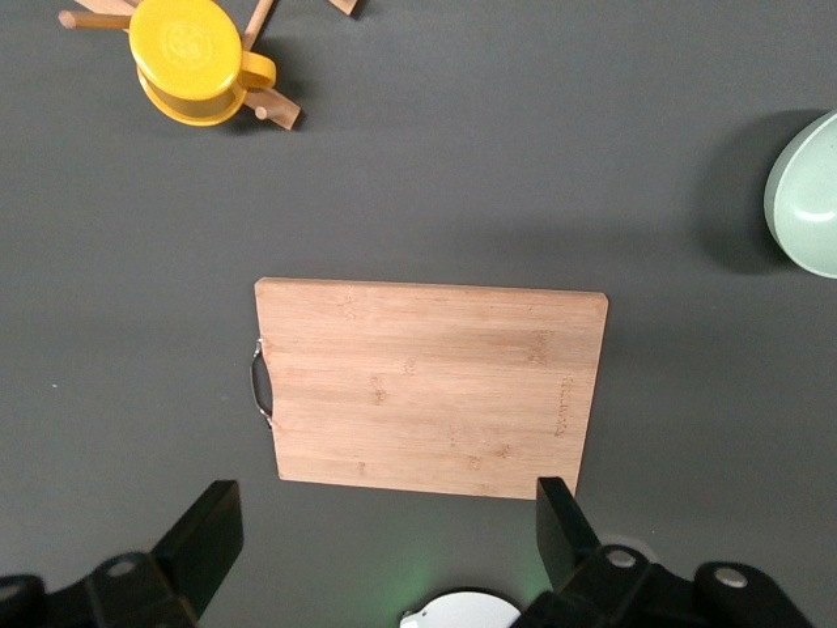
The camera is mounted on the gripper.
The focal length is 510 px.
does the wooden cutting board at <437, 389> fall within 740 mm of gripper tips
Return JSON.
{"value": true}
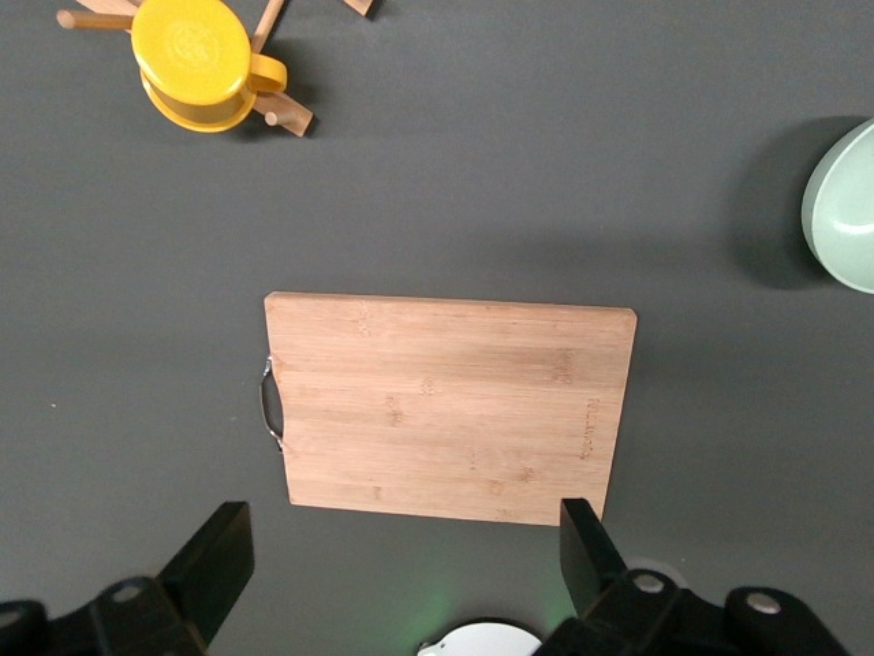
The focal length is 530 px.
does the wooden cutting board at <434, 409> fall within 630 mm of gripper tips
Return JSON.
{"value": true}
